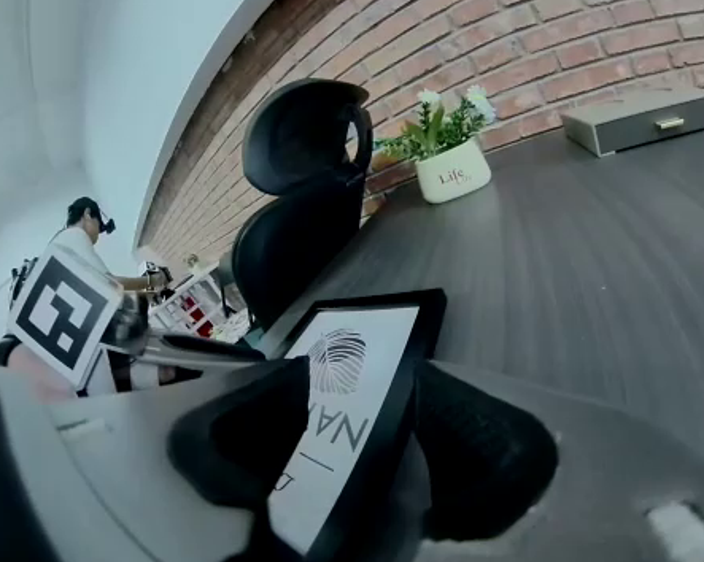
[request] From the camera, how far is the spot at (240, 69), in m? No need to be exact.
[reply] 0.60 m
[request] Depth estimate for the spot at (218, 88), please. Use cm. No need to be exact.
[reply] 68 cm
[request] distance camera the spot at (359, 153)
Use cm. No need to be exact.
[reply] 38 cm
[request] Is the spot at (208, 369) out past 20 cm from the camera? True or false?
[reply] False
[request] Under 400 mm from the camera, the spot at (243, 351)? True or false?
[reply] True
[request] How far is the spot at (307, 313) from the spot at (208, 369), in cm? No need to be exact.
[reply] 13 cm
